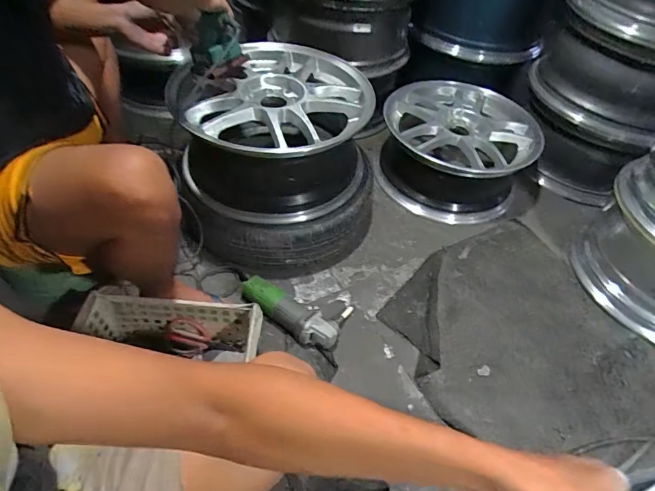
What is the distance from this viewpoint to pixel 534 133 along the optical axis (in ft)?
3.831

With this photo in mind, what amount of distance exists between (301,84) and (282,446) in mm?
842

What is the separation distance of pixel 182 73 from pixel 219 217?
39.9 centimetres

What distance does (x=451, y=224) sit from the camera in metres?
1.202

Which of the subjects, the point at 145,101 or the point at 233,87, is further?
the point at 145,101

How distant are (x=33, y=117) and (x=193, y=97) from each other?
0.387 m

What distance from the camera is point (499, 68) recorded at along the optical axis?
1.459 meters

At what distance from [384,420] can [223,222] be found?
699 millimetres

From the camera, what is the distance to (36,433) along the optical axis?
0.237 metres

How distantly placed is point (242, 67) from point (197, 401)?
86.1 centimetres

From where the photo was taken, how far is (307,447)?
12.36 inches

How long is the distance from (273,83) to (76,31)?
0.415m

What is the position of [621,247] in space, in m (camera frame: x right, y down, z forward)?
(0.752, 0.006, 1.054)

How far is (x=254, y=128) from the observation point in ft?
3.936

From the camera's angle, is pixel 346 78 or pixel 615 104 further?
pixel 615 104

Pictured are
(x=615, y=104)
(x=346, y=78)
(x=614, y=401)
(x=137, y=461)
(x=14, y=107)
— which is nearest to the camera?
(x=137, y=461)

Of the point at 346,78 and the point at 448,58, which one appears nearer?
the point at 346,78

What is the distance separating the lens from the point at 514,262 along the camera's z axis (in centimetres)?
109.3

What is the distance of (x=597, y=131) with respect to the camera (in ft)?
4.165

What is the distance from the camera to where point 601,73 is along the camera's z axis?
1202mm

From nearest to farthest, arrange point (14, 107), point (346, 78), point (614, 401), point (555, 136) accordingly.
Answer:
point (14, 107), point (614, 401), point (346, 78), point (555, 136)

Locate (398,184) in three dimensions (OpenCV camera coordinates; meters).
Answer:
(0.213, -0.182, 1.243)

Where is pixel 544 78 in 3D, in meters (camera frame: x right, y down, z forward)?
(0.692, -0.533, 1.315)
